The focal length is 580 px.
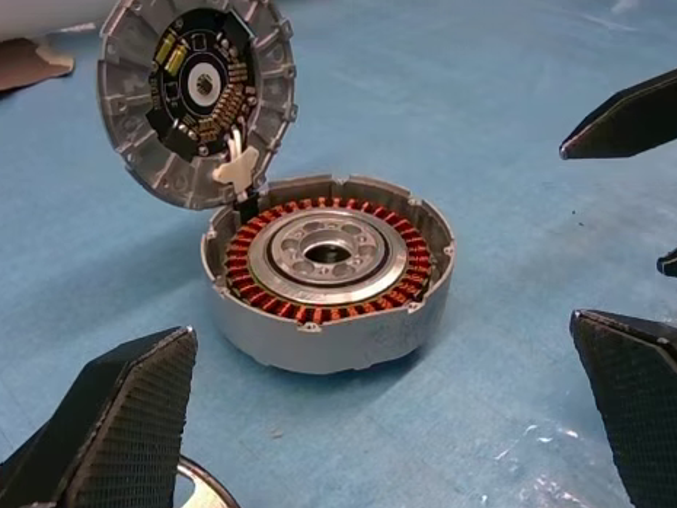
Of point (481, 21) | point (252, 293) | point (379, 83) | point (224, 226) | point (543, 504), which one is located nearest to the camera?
point (543, 504)

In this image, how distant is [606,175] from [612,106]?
0.106m

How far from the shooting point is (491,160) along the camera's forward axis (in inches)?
12.92

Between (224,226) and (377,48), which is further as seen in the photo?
(377,48)

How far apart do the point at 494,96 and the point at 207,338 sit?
0.903ft

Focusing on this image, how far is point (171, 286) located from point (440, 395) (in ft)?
0.391

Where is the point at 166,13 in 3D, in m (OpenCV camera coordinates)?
(-0.057, -0.079, 0.188)

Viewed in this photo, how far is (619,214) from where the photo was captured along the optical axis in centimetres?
28.9

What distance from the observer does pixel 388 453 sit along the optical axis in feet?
0.598

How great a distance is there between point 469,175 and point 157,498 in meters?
0.264

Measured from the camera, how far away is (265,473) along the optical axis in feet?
0.576

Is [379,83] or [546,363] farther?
[379,83]

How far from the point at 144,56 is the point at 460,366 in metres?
0.153

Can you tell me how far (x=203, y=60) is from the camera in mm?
210

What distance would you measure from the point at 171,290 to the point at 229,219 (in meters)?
0.040

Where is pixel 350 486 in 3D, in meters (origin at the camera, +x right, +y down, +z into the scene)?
(0.003, 0.071, 0.173)

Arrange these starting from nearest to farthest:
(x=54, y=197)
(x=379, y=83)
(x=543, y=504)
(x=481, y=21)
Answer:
(x=543, y=504)
(x=54, y=197)
(x=379, y=83)
(x=481, y=21)

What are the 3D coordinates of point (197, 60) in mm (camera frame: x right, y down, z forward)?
(-51, -70, 208)

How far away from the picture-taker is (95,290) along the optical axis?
236 mm

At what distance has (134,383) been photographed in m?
0.079

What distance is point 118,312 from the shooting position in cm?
22.7

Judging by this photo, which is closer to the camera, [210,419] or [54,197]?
[210,419]

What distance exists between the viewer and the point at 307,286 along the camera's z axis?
201 millimetres
